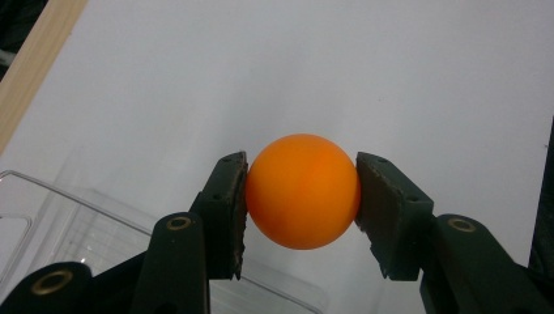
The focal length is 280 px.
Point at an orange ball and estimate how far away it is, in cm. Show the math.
Pixel: (302, 182)
Edge pixels: (263, 151), (343, 232)
Size in the image = √((343 - 263)² + (232 - 151)²) = 114 px
Physical size ≈ 3.4 cm
Distance from the camera = focal length × physical size / size in the image = 280 × 3.4 / 114 = 8.4 cm
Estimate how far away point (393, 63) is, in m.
0.259
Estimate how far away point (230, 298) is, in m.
0.234
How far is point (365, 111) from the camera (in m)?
0.253
